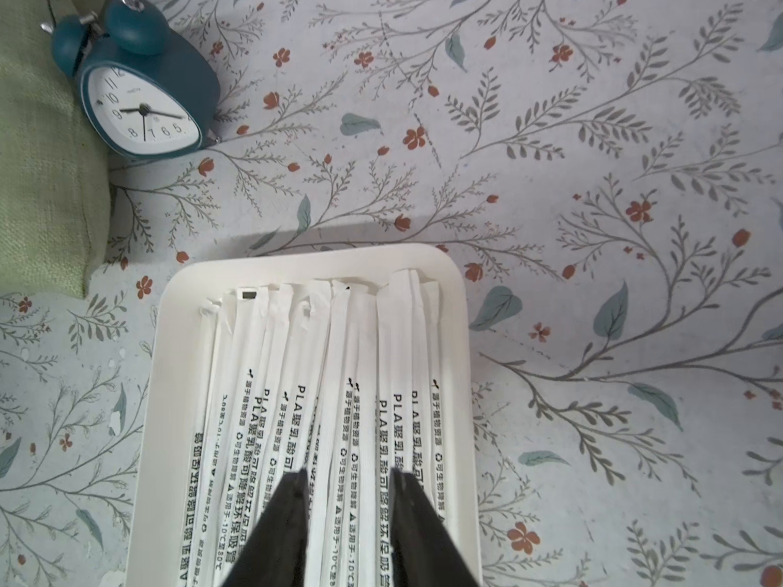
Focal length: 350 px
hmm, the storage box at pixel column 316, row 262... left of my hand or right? left
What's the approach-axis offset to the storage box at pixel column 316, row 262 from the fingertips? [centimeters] roughly 13.9 cm
